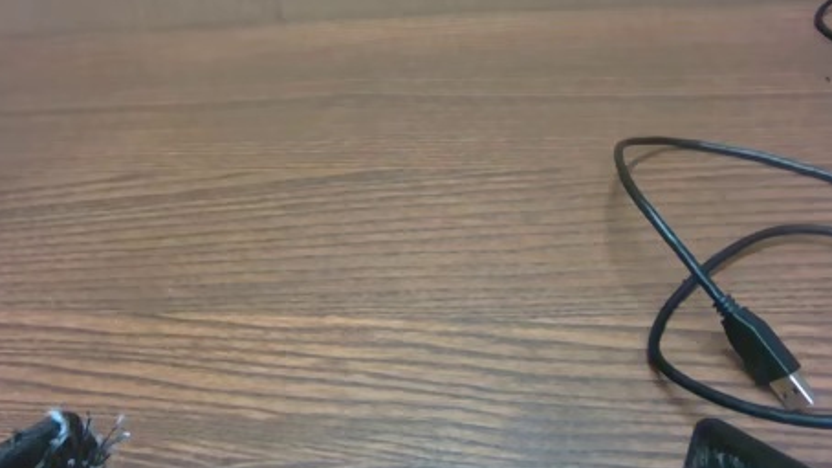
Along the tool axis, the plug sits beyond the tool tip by 11.7 centimeters.
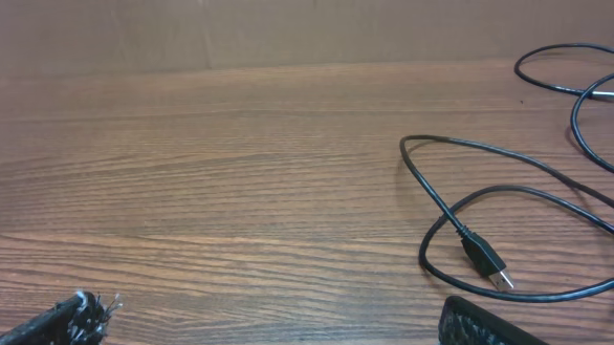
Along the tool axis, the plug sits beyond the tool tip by 11.7 centimeters.
